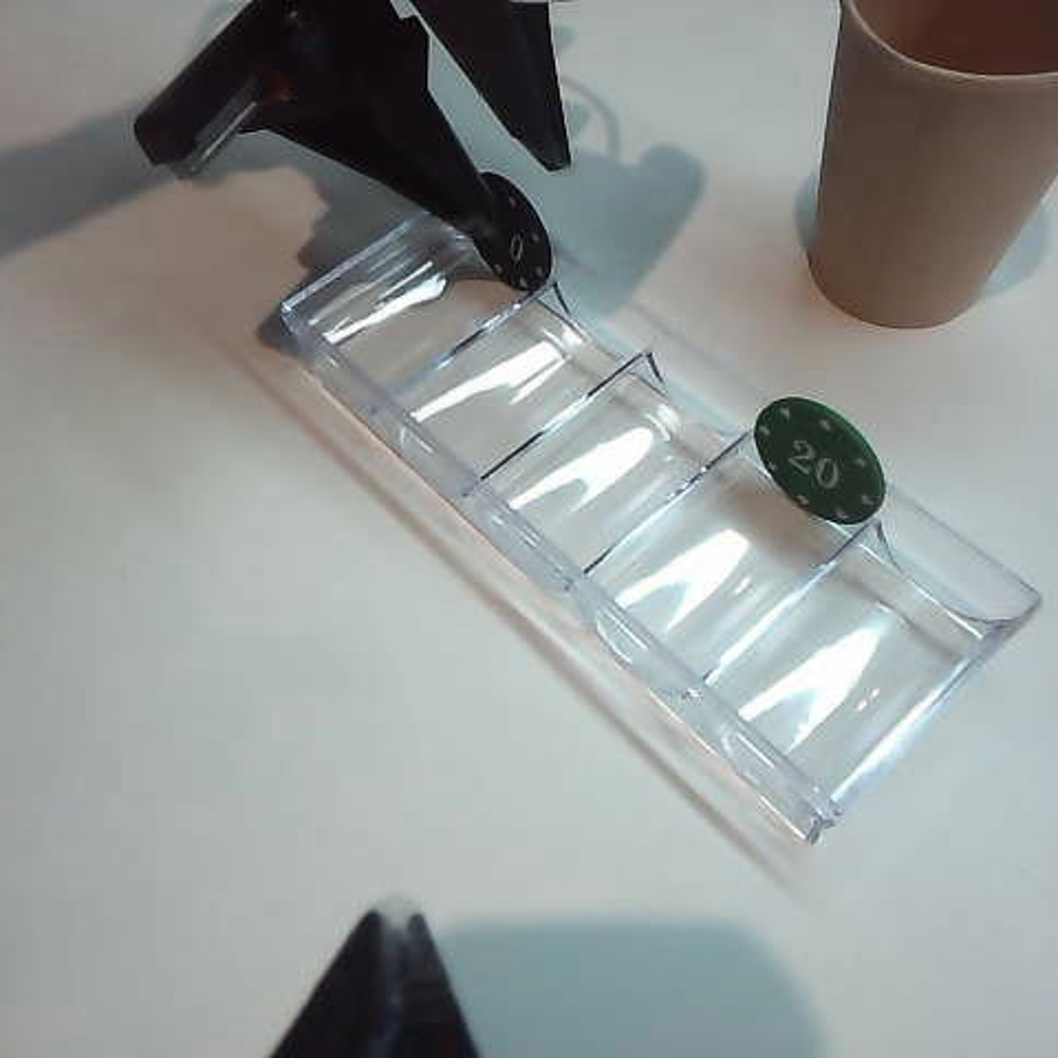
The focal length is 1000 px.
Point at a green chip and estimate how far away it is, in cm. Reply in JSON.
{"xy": [818, 457], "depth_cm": 25.8}
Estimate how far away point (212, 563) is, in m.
0.284
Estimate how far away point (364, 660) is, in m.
0.265
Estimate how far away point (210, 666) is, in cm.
26.8
